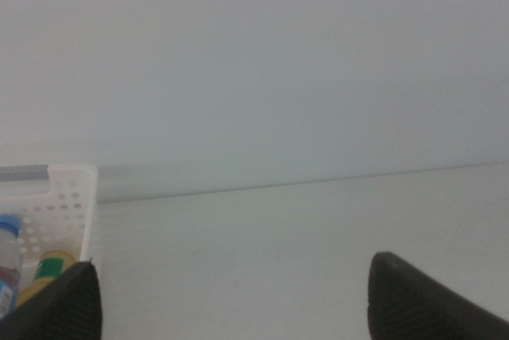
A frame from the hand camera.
Lining my fingers up with the yellow-liquid bottle at (51, 268) takes a sideways move of 7.8in left.
To be level with the yellow-liquid bottle at (51, 268), the gripper must still advance 13.1in.
